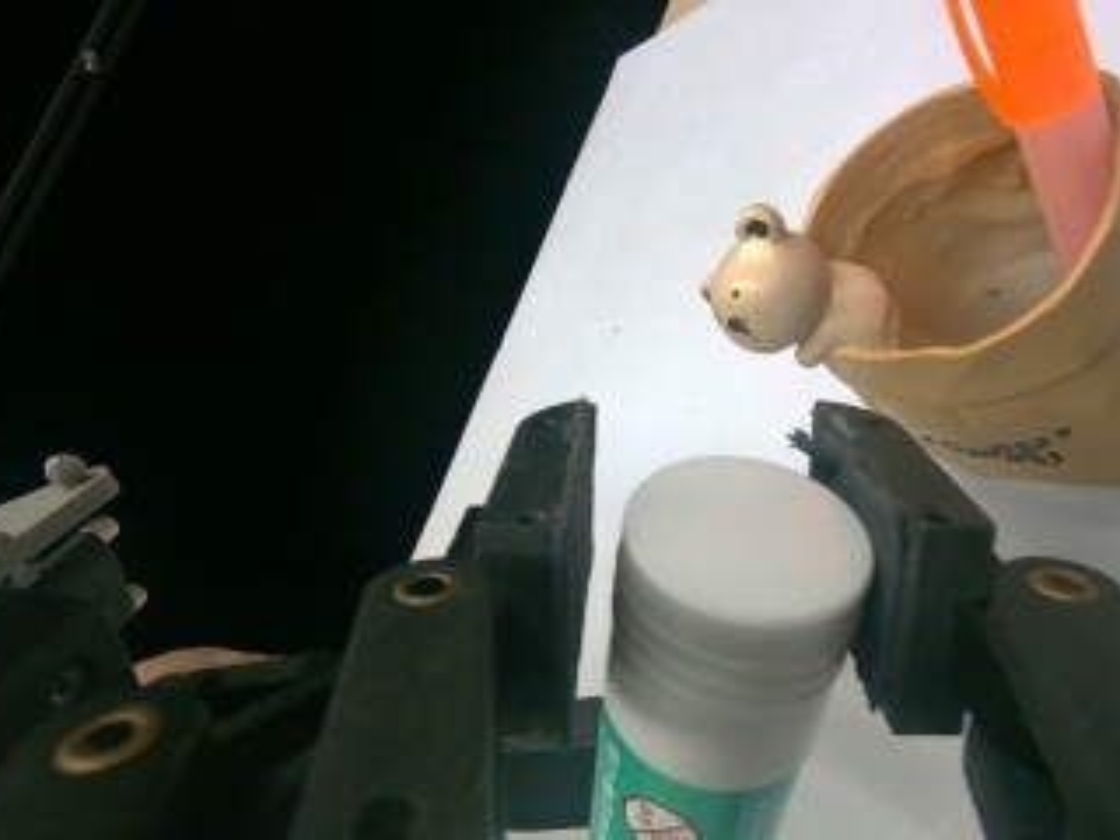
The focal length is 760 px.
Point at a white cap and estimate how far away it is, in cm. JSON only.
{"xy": [743, 561], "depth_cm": 7.9}
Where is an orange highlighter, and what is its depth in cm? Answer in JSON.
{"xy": [1044, 89], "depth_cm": 11.9}
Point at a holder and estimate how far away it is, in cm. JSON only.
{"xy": [1104, 351], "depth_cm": 13.6}
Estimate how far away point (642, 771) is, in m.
0.088
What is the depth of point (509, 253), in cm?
116.1
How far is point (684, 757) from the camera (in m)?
0.084
